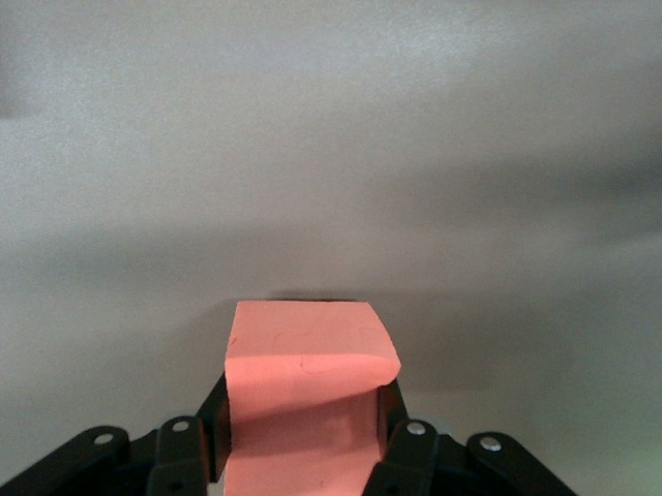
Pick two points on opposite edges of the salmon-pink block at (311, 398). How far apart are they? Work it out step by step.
Real size ≈ 5.0 cm
Edge pixels: (229, 398), (375, 399)
Size in pixels = sqrt((375 - 229)^2 + (399 - 398)^2) = 146 px
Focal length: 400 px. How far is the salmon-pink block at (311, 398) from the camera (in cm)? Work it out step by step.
Distance = focal length * real size / size in pixels = 400 * 5.0 / 146 = 13.7 cm
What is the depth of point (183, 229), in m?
0.195
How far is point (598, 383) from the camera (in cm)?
23.4
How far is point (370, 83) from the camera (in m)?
0.184
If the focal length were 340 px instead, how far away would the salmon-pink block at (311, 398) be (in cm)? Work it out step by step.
Distance = focal length * real size / size in pixels = 340 * 5.0 / 146 = 11.6 cm
